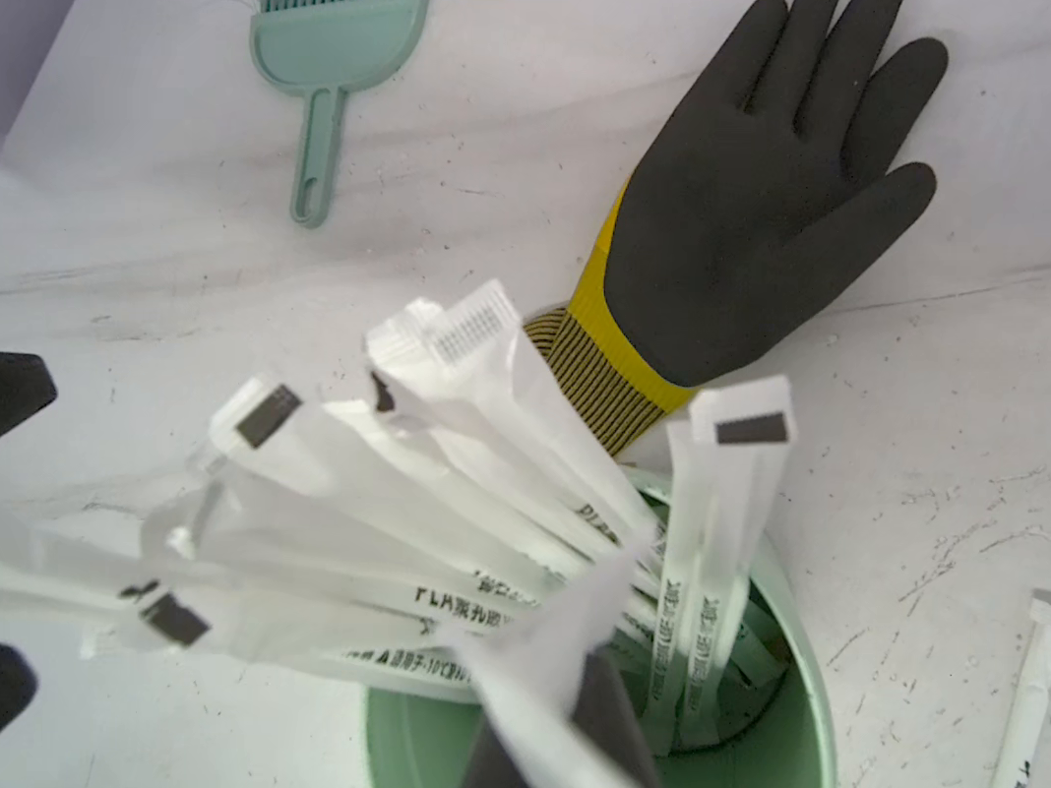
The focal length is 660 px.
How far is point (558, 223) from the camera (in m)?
0.339
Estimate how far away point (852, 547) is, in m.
0.272
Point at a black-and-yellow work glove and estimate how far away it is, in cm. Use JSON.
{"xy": [762, 206], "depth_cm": 29.2}
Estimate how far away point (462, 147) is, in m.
0.365
